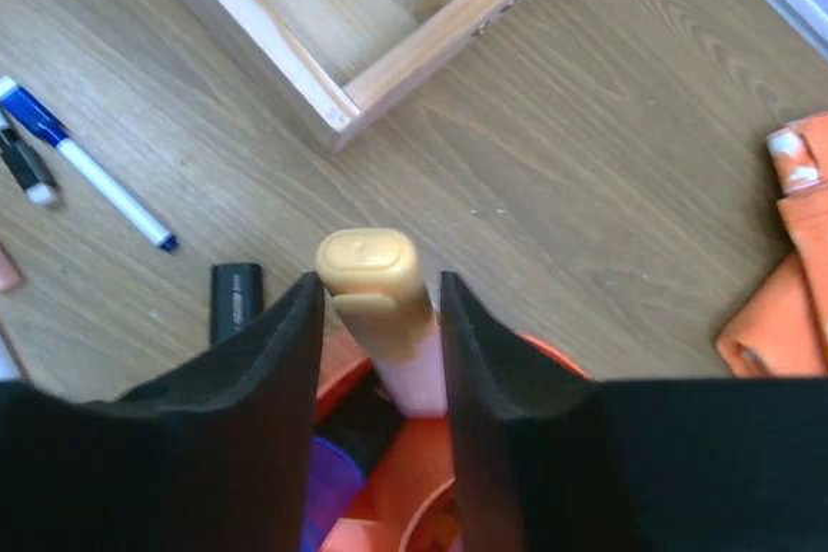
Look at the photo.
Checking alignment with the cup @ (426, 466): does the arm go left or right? right
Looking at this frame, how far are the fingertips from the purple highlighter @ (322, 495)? 0.080 meters
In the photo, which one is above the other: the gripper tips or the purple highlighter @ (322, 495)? the gripper tips
